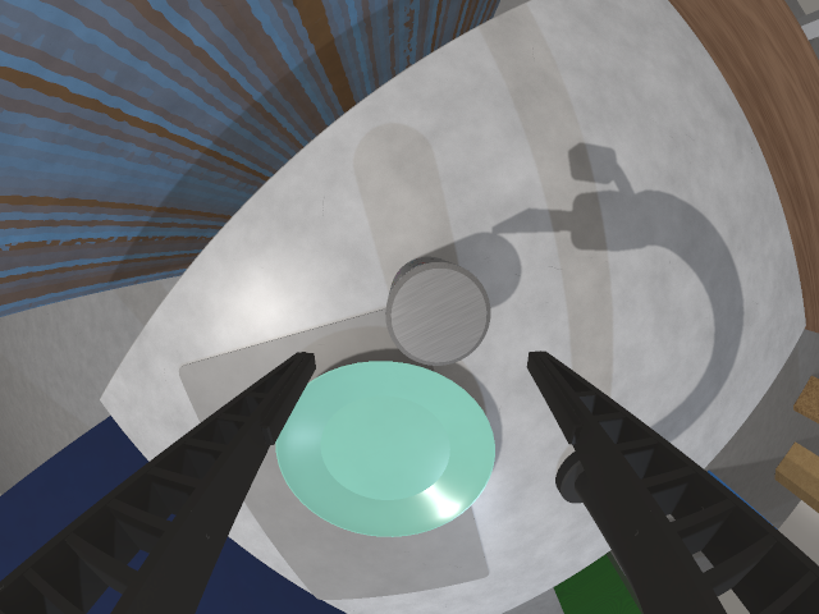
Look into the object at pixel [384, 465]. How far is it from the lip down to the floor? ~2 cm
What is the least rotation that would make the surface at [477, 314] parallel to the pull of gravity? ~90°
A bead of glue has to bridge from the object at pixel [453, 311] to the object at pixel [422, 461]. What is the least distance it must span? ~3 cm
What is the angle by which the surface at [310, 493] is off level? ~27°
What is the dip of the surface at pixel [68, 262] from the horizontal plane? ~90°
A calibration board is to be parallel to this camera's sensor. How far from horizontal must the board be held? ~11°
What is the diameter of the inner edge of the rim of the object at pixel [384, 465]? ~24 cm
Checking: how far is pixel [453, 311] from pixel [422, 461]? ~23 cm
